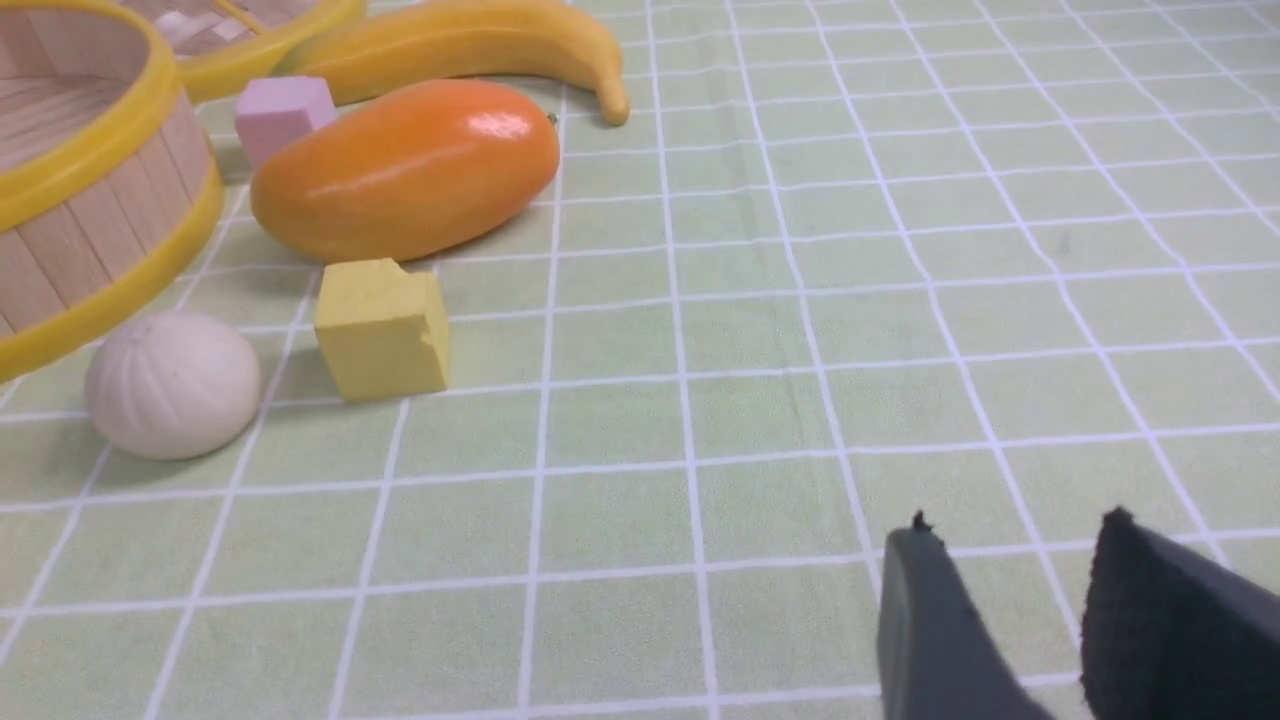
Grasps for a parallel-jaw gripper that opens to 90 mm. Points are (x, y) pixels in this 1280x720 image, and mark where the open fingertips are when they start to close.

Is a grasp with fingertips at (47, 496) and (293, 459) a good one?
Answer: No

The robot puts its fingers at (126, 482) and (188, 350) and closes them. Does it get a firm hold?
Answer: Yes

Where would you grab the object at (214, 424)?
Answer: [[75, 462], [296, 358]]

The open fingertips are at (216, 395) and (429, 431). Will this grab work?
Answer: No

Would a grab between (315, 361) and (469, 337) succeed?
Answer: Yes

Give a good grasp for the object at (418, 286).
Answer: [[309, 358], [478, 337]]

